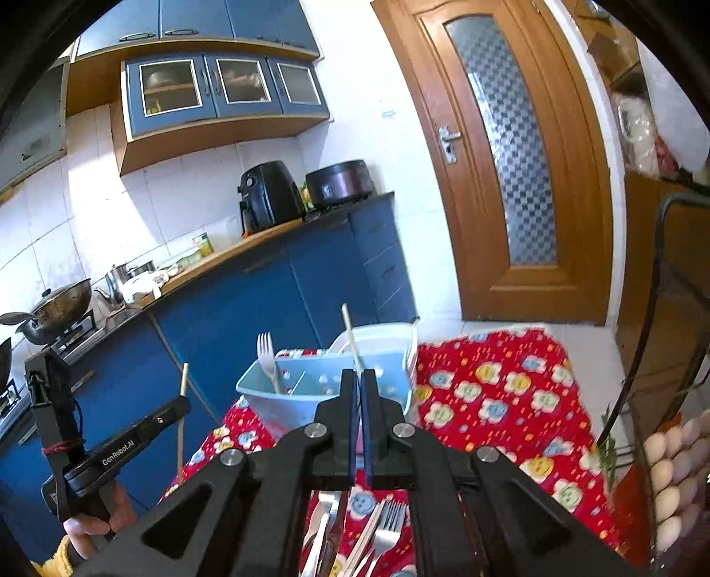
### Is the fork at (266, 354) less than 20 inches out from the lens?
yes

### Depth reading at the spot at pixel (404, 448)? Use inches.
3

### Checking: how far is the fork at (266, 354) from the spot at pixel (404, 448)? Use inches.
11

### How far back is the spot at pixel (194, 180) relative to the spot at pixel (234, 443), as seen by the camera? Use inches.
24

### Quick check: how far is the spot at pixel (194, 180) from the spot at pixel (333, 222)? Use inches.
28

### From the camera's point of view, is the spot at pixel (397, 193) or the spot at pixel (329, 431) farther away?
spot at pixel (397, 193)

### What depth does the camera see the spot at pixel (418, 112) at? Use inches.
40

